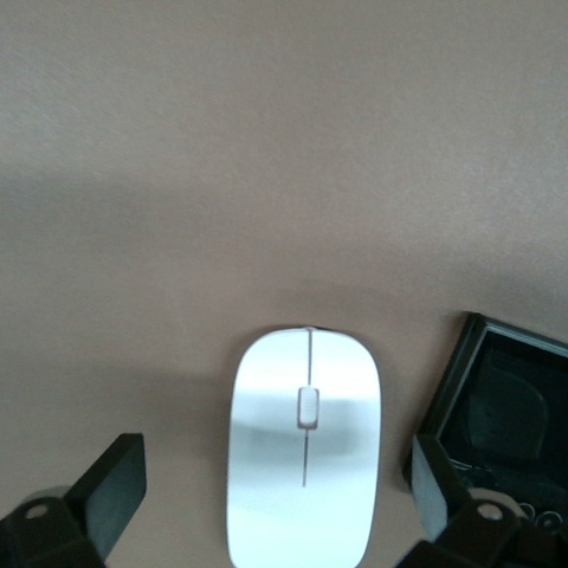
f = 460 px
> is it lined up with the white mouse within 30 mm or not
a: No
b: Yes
b
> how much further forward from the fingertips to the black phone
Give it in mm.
18 mm
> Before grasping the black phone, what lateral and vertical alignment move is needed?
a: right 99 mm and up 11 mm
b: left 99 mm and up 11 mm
a
